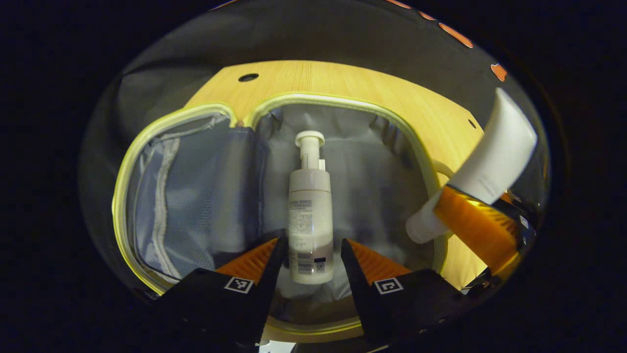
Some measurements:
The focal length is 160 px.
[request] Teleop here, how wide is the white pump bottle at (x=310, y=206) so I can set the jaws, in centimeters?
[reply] 4.5 cm
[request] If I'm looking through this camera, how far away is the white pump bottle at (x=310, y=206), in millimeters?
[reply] 149 mm
